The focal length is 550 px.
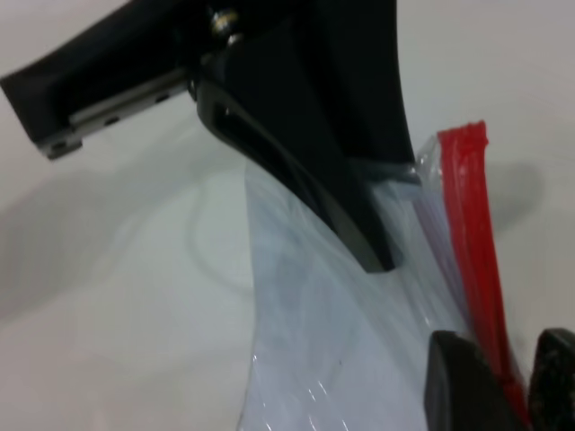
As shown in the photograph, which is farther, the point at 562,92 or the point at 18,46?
the point at 18,46

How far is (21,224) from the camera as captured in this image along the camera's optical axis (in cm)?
47.2

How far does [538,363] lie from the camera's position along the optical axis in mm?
126

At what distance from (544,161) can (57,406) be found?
355mm

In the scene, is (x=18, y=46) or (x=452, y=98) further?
(x=18, y=46)

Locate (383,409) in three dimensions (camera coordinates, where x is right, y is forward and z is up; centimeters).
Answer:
(5.3, 28.8, -10.0)

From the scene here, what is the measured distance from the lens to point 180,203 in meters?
0.418

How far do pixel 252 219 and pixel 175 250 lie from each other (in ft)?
0.208

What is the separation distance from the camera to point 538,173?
326 millimetres

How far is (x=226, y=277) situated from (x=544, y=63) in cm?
25.1

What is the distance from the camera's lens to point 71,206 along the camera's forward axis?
45.9cm

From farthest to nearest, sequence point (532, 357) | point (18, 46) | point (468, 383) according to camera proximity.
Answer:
point (18, 46) > point (532, 357) > point (468, 383)

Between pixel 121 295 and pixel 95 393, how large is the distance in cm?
6.9

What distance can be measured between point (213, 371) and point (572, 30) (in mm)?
321

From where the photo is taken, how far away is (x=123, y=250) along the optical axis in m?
0.418

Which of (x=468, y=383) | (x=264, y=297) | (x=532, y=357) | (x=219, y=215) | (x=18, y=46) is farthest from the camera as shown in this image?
(x=18, y=46)

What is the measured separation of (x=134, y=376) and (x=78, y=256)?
117mm

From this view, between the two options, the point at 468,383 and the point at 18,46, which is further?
the point at 18,46

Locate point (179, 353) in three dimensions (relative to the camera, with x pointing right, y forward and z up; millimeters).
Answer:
(-68, 363, -88)

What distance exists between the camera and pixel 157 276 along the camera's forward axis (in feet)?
1.300

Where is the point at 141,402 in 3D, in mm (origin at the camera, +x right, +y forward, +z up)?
(-92, 357, -119)

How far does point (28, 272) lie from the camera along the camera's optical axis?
0.444m

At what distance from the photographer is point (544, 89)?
1.143 feet
